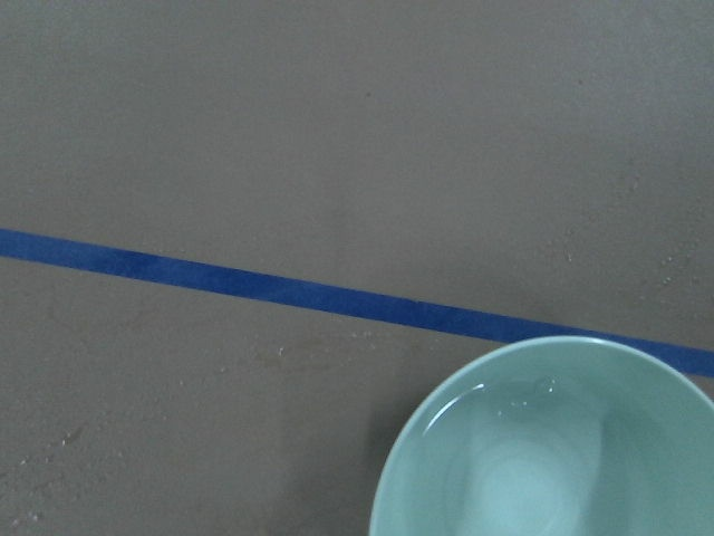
Determine the distance from point (x=684, y=122) to point (x=577, y=137). Use cm. Return JSON. Answer: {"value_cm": 4.7}
Does the gap between the lens and point (x=173, y=96) exceed 30 cm? Return JSON. Answer: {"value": false}
How far does point (x=602, y=305) lie from the point of view of this shot in cm? Return JSON. Answer: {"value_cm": 20.3}
How far away does point (x=611, y=201) sit from the point where this was shot in cm? Return JSON. Answer: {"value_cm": 20.8}
Compute the depth of point (x=357, y=520) in camera coordinates. Use cm. Return JSON. Answer: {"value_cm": 19.0}
